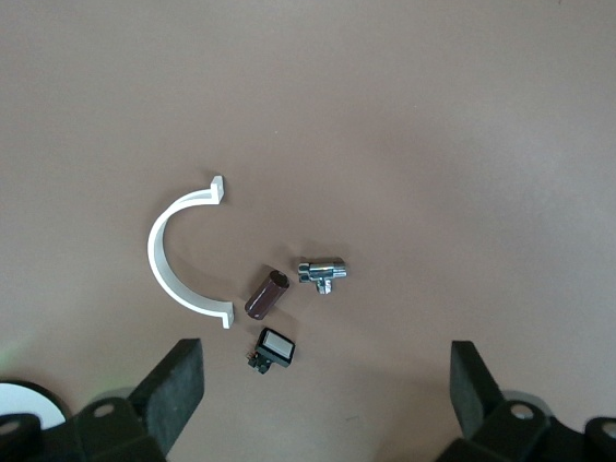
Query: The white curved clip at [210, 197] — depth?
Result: 47.8 cm
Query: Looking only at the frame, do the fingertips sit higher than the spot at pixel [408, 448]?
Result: yes
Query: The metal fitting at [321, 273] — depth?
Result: 51.5 cm
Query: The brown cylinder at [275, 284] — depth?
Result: 51.4 cm
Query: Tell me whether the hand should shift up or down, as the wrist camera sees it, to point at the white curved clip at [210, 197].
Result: up
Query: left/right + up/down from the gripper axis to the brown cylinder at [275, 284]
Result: 8.4 cm left, 6.5 cm down
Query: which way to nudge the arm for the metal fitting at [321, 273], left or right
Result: left
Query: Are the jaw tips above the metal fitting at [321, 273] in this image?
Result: no
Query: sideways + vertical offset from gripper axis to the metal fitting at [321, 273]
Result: 2.8 cm left, 5.2 cm down
